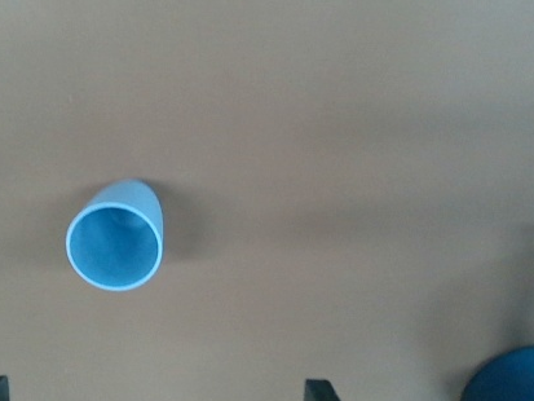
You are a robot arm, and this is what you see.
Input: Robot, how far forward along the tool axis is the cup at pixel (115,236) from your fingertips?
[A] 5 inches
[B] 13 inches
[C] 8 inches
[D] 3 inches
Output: B
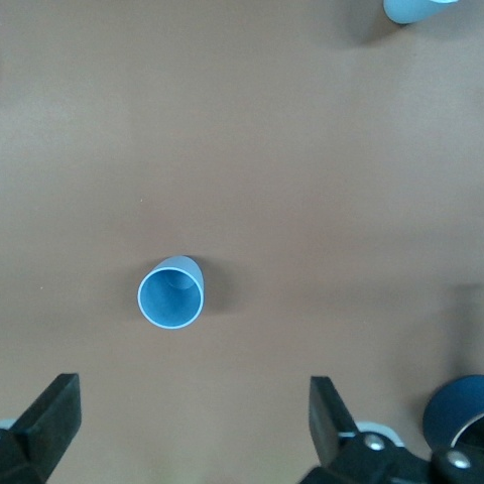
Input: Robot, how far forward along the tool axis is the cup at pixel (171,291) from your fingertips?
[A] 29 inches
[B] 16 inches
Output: B
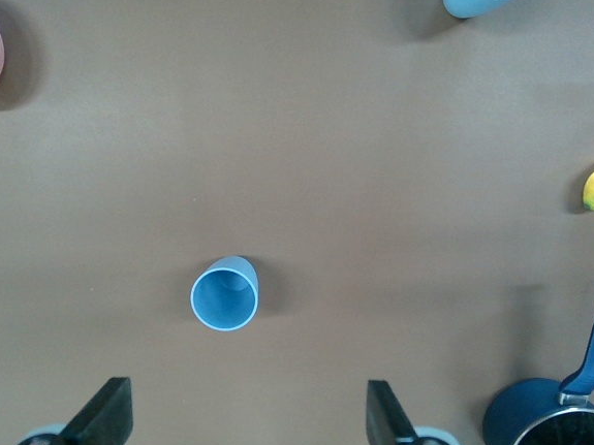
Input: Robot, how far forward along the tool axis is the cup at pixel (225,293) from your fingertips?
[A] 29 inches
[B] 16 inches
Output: B
